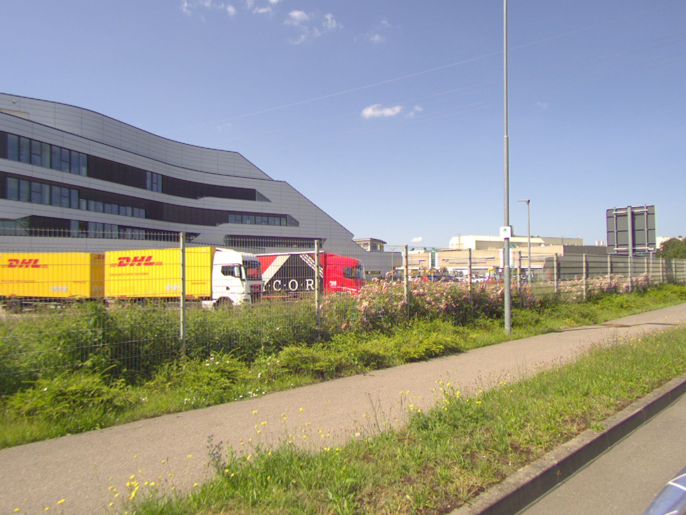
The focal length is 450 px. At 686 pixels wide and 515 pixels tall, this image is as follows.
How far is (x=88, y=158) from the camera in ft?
180

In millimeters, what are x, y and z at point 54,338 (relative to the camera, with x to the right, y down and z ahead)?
(-3569, 966, 5403)

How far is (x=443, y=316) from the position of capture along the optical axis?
10.7 metres

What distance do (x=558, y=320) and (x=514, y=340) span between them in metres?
3.66

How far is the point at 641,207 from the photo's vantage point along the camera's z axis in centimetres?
2395

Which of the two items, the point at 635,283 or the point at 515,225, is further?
the point at 635,283

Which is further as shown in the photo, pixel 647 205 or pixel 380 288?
pixel 647 205

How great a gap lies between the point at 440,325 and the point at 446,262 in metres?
1.69

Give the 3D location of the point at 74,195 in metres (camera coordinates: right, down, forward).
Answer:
(-32.28, -7.14, 52.74)

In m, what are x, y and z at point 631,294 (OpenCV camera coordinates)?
(11.36, 1.43, 18.54)

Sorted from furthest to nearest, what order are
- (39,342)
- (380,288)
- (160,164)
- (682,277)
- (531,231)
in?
(160,164) > (682,277) > (531,231) > (380,288) > (39,342)

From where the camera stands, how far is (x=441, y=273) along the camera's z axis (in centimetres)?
1066

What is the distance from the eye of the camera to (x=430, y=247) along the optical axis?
1045cm

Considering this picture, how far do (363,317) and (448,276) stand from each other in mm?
3011

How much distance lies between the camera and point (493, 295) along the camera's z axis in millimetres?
12347

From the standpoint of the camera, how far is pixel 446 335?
893 cm

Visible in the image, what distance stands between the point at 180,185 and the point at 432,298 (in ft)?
220

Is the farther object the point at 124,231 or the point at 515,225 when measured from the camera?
the point at 124,231

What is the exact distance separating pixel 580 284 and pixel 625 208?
10.3 meters

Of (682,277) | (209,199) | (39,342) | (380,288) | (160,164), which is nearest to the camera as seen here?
(39,342)

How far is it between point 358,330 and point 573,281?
1224 cm

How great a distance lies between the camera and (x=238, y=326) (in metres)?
8.31

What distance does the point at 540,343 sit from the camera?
936cm
